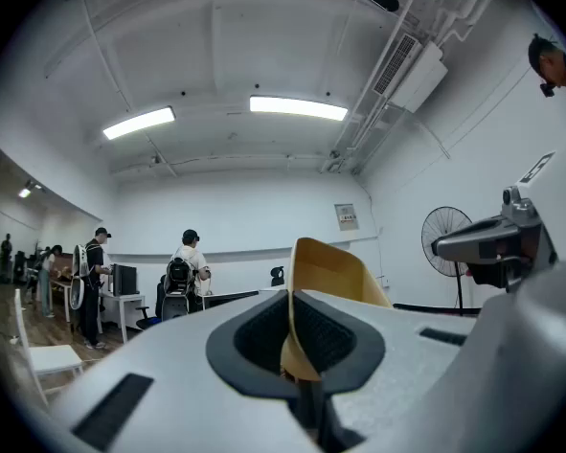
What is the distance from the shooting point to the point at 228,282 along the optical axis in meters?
2.233

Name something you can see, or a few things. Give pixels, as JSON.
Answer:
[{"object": "container", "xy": [334, 271]}]

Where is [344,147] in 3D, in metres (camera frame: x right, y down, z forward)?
(1.176, -1.523, 2.440)

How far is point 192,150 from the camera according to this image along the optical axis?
89.45 inches

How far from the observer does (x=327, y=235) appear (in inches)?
99.93

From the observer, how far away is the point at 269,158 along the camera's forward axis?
7.976ft

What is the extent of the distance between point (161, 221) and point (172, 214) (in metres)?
0.267

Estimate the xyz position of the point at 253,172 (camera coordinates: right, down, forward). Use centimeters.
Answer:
(-59.4, -106.0, 273.3)

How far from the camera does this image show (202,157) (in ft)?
7.228

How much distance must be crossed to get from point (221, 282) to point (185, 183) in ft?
6.557

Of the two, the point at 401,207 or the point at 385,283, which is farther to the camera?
the point at 385,283

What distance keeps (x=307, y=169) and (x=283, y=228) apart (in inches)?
56.84

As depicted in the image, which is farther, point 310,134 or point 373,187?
point 373,187

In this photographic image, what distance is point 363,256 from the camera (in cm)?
254.5

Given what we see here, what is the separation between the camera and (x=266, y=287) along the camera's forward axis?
227.6 cm

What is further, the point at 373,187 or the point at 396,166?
the point at 373,187

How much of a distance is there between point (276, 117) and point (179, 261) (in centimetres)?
242.8

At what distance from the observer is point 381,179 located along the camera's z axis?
2444 millimetres
